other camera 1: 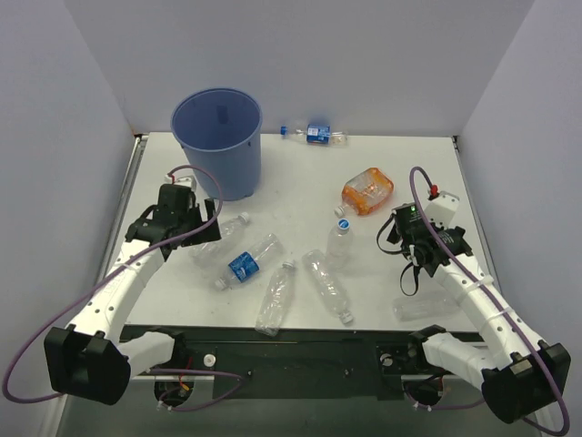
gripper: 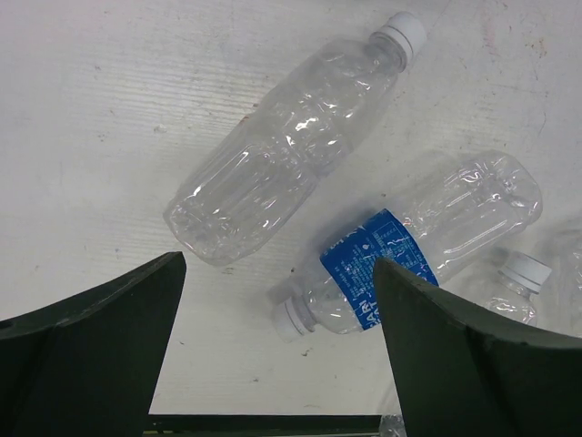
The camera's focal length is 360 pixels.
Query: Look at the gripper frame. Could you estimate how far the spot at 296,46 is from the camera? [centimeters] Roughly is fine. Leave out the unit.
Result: 26
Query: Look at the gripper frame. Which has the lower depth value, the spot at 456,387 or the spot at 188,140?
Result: spot at 456,387
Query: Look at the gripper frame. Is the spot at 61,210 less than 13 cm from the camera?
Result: no
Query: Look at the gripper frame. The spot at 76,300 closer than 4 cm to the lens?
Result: no
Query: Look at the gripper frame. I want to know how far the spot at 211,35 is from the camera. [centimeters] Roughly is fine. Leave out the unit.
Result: 25
